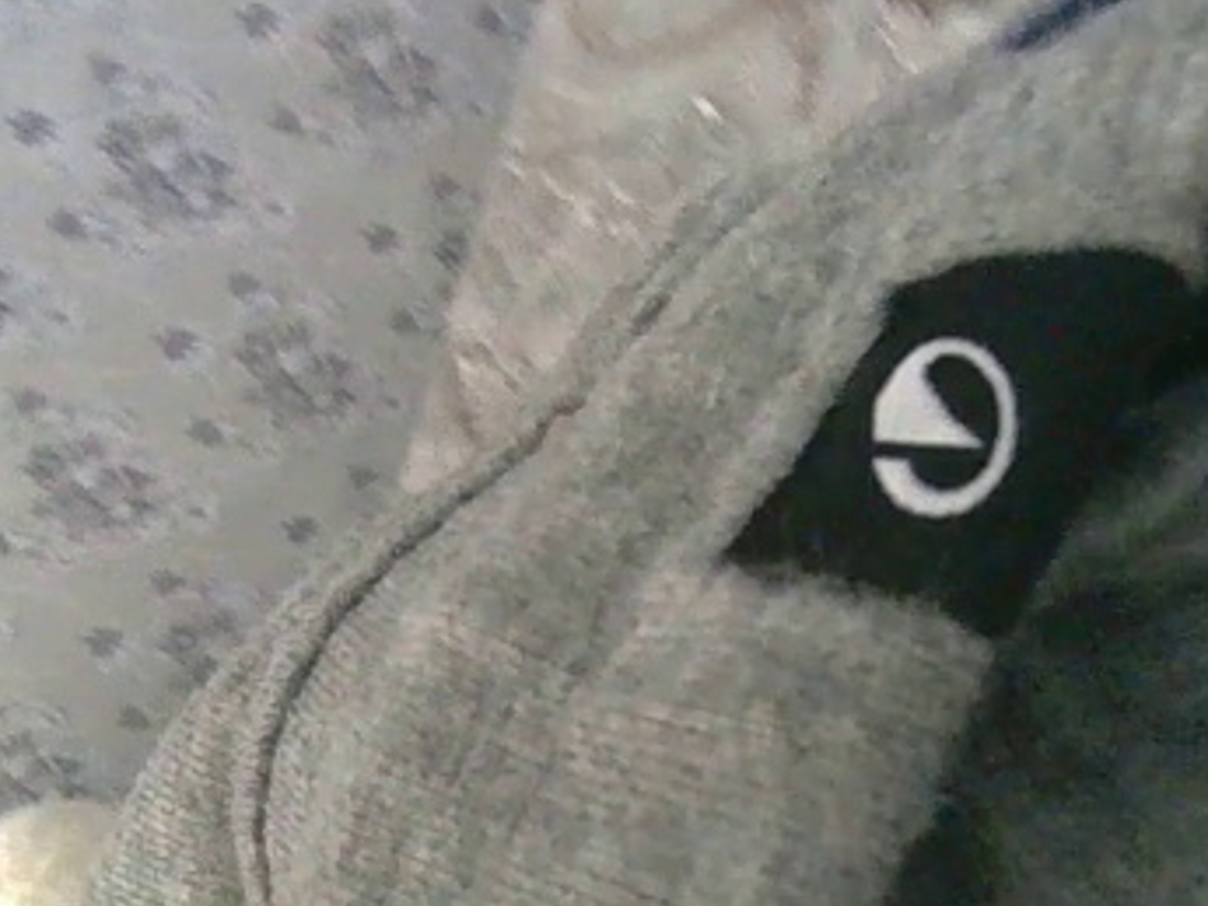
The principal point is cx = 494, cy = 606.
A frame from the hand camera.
**Question:** Taking the camera as the origin, where is the black label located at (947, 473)? Express it as x, y, z in mm along x right, y forward, z up.
**Answer:** [20, 60, 6]

